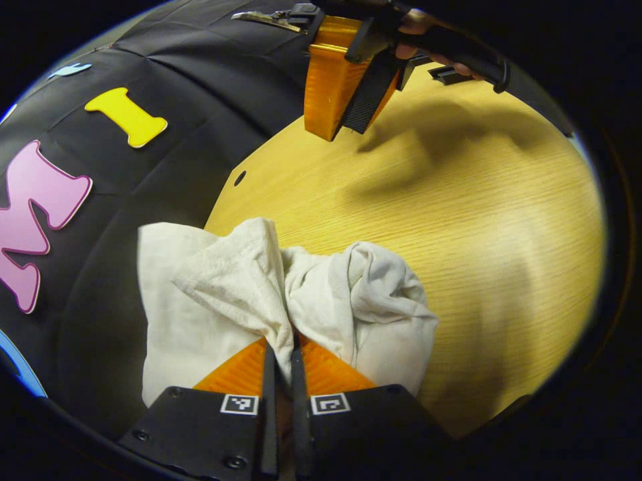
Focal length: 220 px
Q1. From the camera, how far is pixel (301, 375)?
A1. About 0.082 m.

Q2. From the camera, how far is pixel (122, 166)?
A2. About 0.307 m.

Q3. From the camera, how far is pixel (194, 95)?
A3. About 0.493 m.

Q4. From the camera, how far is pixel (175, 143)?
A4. About 0.447 m.

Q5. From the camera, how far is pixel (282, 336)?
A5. About 0.106 m.

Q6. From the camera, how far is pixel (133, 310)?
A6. About 0.291 m.

